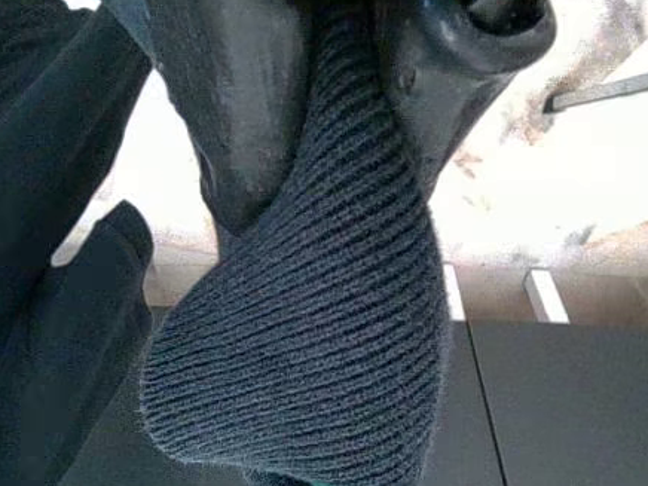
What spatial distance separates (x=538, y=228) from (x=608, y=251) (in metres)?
0.155

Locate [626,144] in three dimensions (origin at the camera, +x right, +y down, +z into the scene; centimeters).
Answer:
(48.7, -15.7, 96.9)

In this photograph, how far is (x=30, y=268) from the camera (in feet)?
1.149

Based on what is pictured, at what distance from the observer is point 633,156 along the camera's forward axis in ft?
3.227

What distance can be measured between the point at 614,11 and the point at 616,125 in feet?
0.589

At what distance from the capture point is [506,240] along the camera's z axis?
42.90 inches

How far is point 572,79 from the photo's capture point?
903mm

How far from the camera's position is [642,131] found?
95.6cm

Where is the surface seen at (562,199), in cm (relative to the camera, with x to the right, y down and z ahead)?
(41.2, -7.4, 103.5)

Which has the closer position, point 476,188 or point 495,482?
point 495,482

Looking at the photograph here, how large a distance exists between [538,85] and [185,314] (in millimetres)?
935

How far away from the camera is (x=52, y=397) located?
0.319 meters

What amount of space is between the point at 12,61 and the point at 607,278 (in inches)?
42.72

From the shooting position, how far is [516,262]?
44.38 inches

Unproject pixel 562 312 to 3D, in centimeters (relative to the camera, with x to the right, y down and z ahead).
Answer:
(42.1, 12.4, 104.5)

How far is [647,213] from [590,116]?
243 mm

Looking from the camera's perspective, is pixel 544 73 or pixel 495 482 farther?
pixel 544 73

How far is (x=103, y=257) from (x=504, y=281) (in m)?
0.919

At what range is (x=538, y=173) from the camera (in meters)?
1.000

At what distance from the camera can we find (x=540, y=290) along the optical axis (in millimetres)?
1097
